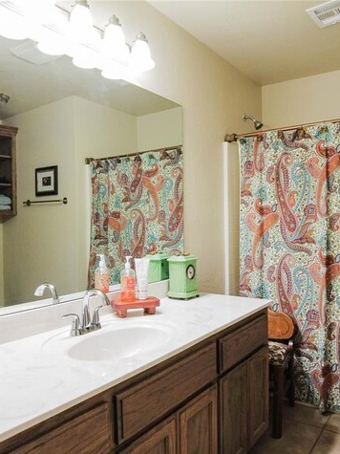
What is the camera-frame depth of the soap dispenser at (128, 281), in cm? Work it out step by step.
Edge pixels: (128, 255), (128, 301)
True span parallel to the image plane: about 21.3 cm
Span in the image = 301 - 255 = 46 px
Focal length: about 370 px
Depth = focal length * true span / span in the image = 370 * 21.3 / 46 = 171.3 cm
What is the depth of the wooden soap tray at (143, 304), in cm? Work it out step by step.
Edge pixels: (112, 307), (160, 305)
True span parallel to the image plane: about 21.3 cm
Span in the image = sqrt((160 - 112)^2 + (307 - 305)^2) = 48 px
Depth = focal length * true span / span in the image = 370 * 21.3 / 48 = 164.2 cm
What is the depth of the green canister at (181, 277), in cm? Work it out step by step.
Edge pixels: (183, 254), (183, 299)
True span parallel to the image plane: about 24.0 cm
Span in the image = 299 - 254 = 45 px
Depth = focal length * true span / span in the image = 370 * 24.0 / 45 = 197.3 cm
